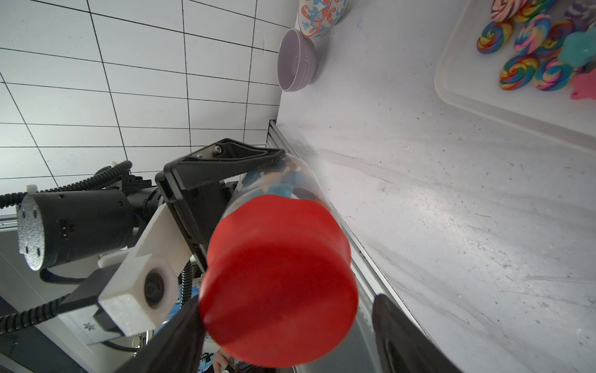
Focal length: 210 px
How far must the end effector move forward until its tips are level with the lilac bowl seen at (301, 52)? 16.3 inches
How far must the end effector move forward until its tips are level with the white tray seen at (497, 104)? 6.2 inches
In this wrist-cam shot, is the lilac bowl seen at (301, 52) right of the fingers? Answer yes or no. yes
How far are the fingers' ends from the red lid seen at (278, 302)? 0.8 inches
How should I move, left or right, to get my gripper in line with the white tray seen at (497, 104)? right
